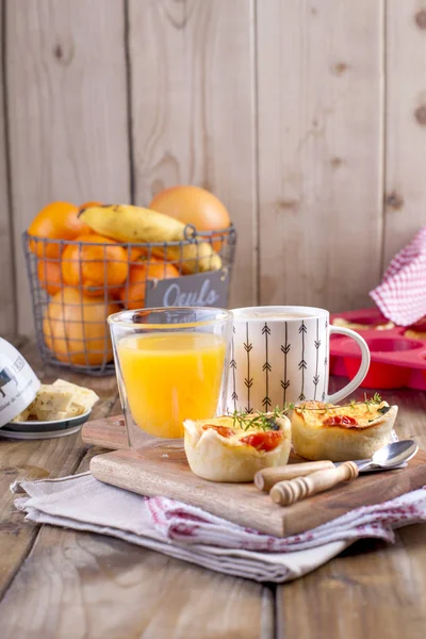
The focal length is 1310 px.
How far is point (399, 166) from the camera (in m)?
1.635
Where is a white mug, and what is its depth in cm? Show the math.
Position in the image: (284, 358)
Endpoints: (230, 365), (367, 346)
Apparent size = √((367 − 230)² + (365 − 346)²) = 138 px
Physical size ≈ 11.6 cm
Depth = focal length × physical size ÷ apparent size = 1310 × 11.6 ÷ 138 = 110.1 cm
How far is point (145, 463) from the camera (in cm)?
98.5
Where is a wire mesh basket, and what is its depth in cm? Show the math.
Position in the image: (105, 287)
Endpoints: (35, 321), (233, 229)
Apparent size = √((233 − 35)² + (321 − 229)²) = 218 px
Physical size ≈ 24.2 cm
Depth = focal length × physical size ÷ apparent size = 1310 × 24.2 ÷ 218 = 145.4 cm
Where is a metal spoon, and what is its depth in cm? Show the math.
Position in the image: (342, 473)
Endpoints: (271, 497), (418, 446)
Apparent size = √((418 − 271)² + (497 − 446)²) = 156 px
Physical size ≈ 10.9 cm
Depth = focal length × physical size ÷ apparent size = 1310 × 10.9 ÷ 156 = 91.5 cm
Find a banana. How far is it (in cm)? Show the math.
Position in the image: (152, 233)
Endpoints: (83, 209), (220, 263)
Apparent size = √((220 − 83)² + (263 − 209)²) = 147 px
Physical size ≈ 16.1 cm
Depth = focal length × physical size ÷ apparent size = 1310 × 16.1 ÷ 147 = 143.5 cm
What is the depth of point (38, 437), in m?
1.179
